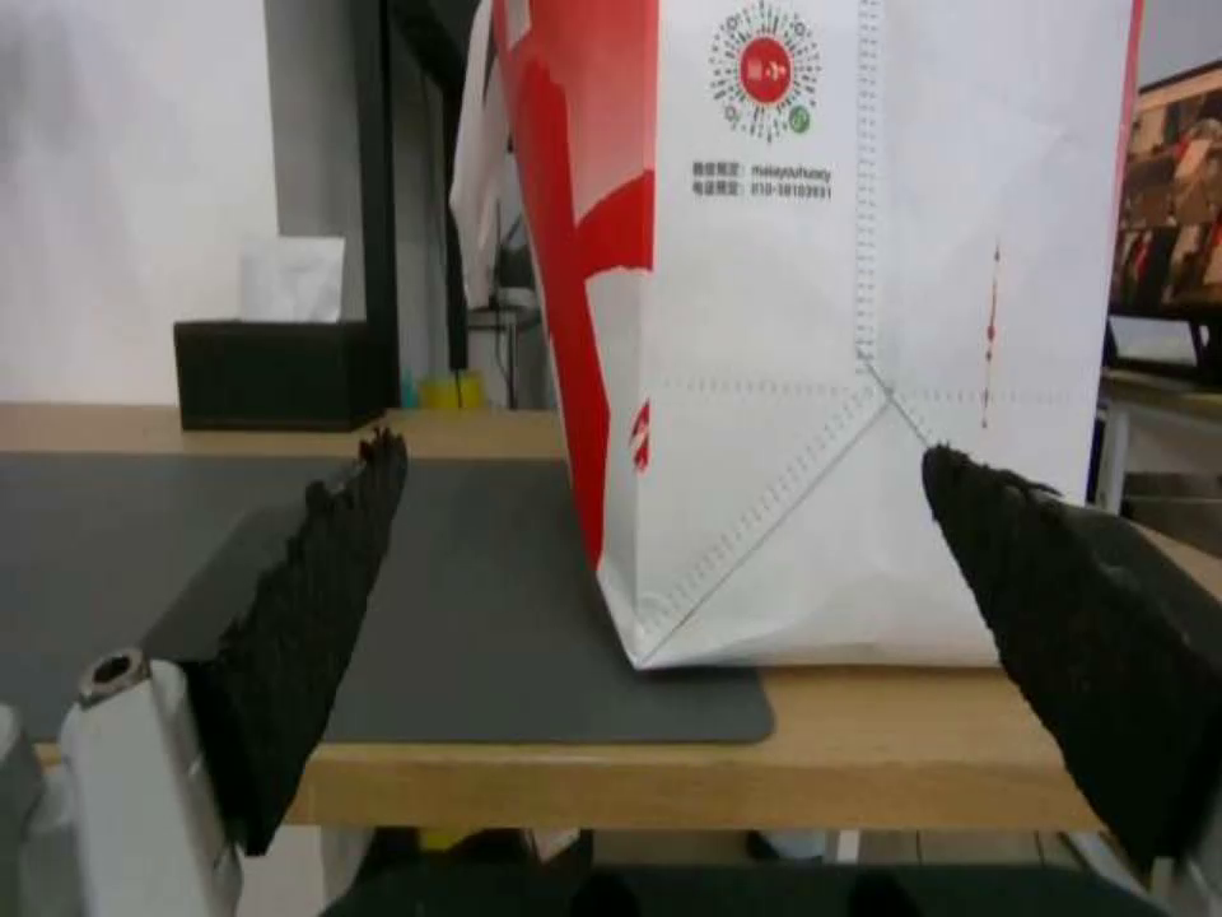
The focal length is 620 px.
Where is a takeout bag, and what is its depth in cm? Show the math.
Location: (816, 333)
Opposite edges: (547, 334), (1104, 334)
Size in pixels = 1104 − 547 = 557 px
Real size ≈ 25.1 cm
Distance from the camera = focal length × real size / size in pixels = 620 × 25.1 / 557 = 27.9 cm
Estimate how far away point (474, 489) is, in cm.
52.7
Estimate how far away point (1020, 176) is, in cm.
25.2
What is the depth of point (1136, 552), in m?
0.084
